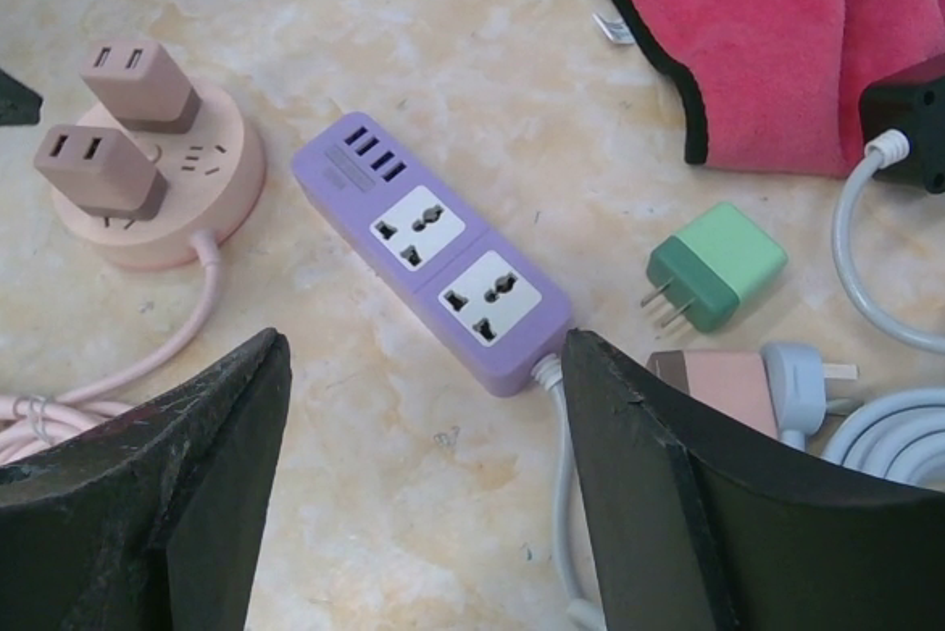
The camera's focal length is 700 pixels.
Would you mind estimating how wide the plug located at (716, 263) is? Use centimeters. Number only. 5.1
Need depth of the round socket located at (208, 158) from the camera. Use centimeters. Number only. 36.7
